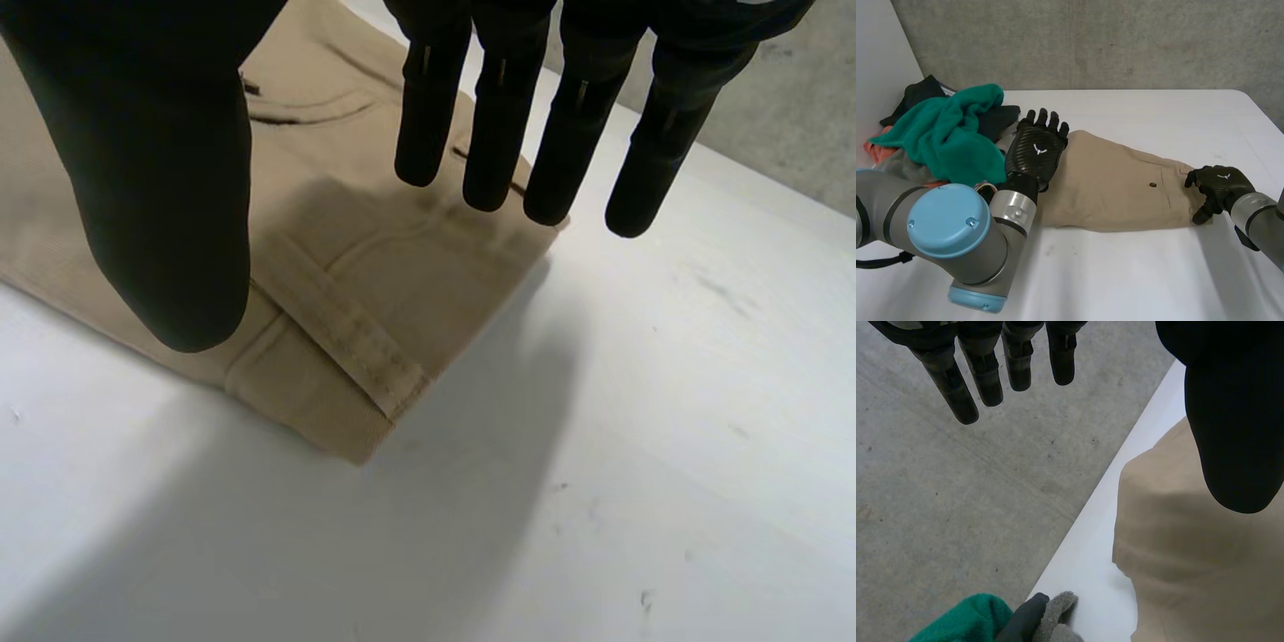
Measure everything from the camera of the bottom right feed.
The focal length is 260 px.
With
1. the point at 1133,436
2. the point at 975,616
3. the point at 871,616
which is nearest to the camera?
the point at 975,616

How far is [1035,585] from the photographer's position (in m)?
0.639

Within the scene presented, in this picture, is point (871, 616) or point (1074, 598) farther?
point (871, 616)

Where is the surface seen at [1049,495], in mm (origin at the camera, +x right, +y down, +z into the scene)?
(-53, 31, 685)

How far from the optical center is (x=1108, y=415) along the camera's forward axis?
758 millimetres

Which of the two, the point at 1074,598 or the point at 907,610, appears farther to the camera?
the point at 907,610

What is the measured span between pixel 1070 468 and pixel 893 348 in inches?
20.20

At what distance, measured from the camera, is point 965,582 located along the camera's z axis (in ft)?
1.987

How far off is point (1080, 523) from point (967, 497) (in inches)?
10.88

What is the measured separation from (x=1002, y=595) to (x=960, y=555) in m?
0.139

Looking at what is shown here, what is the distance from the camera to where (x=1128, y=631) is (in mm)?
268

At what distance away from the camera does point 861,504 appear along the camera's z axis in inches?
22.13

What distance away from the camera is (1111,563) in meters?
0.382

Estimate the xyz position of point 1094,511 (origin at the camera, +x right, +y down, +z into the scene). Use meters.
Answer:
(0.054, 0.064, 0.598)

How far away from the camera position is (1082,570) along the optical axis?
0.450 m

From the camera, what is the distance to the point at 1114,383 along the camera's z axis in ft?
2.547

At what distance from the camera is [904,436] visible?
60.1cm

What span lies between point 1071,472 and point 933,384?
40.4 cm

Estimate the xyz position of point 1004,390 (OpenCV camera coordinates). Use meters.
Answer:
(-0.172, -0.240, 0.677)

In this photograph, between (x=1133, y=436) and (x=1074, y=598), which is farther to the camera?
(x=1133, y=436)

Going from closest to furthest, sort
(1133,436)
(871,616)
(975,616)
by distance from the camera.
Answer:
(975,616)
(871,616)
(1133,436)

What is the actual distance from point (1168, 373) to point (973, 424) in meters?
0.595

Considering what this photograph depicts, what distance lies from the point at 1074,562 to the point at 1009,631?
228 mm
